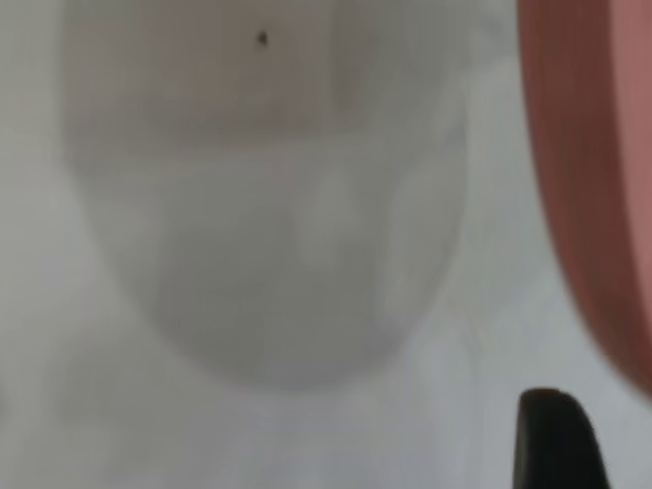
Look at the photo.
**In three-dimensional space, how far apart are pixel (234, 22) and pixel (134, 168)?**
71 millimeters

**Which is closer to the camera if you compare pixel (308, 61) and pixel (66, 290)?**
pixel (66, 290)

**Is pixel (424, 296) out past 800 millimeters from the camera?**
no

**Depth to pixel (45, 44), please.**
299 millimeters

**Pixel (523, 374) is less than 190 millimeters from camera, true?**
no

**Depth reading at pixel (234, 22)?**
349 millimeters

**How far away from the viewer does pixel (134, 168) sit?**
317 millimeters

